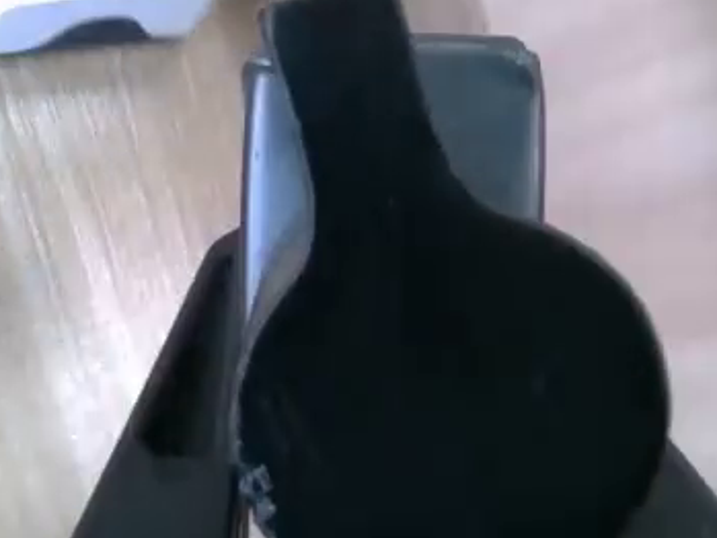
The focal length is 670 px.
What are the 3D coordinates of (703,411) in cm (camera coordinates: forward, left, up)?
(45.8, -22.4, -9.4)

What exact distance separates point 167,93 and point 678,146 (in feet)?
0.98

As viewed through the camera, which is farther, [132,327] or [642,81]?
[642,81]

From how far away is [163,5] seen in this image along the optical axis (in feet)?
1.04

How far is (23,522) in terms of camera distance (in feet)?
0.94

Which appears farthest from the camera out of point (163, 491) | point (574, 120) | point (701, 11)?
point (574, 120)

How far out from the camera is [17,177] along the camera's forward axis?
0.30 meters

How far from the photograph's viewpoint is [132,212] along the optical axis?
32.9cm

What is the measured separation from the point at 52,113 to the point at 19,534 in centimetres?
19.5

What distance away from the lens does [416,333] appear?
5.5cm

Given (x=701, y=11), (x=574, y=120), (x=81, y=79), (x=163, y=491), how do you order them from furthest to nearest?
(x=574, y=120) → (x=701, y=11) → (x=81, y=79) → (x=163, y=491)

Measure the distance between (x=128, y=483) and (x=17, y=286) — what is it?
256 mm

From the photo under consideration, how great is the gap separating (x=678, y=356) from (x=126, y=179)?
0.36 m

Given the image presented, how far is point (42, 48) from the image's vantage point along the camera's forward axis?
1.012 feet

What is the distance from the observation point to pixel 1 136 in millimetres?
298

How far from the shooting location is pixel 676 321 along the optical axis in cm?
45.4

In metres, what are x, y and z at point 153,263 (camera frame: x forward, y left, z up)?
(0.333, 0.104, 0.003)

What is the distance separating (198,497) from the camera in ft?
0.24

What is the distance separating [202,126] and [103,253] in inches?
3.45

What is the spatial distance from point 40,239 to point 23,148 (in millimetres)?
43

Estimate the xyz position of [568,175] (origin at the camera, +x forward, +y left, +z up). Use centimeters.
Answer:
(48.1, -14.3, 6.4)

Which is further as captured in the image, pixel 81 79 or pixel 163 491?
pixel 81 79

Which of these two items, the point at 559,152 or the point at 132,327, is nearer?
the point at 132,327
